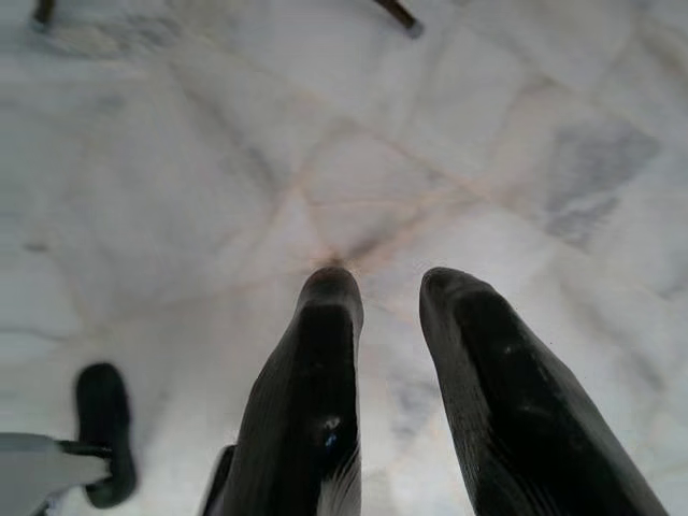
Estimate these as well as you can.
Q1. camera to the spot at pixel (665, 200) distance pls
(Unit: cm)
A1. around 77.0 centimetres

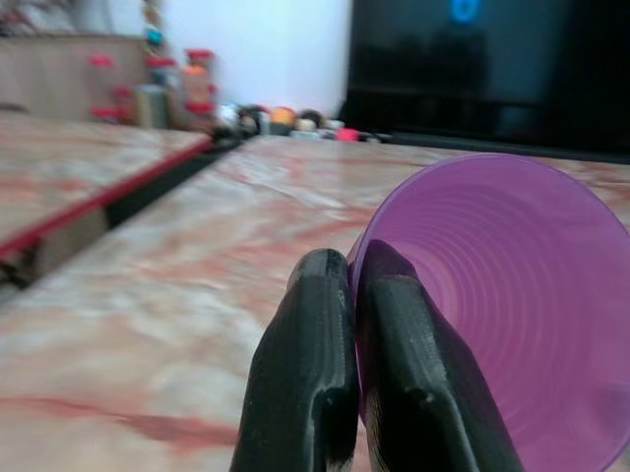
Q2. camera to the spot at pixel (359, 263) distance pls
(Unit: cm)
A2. around 8.8 centimetres

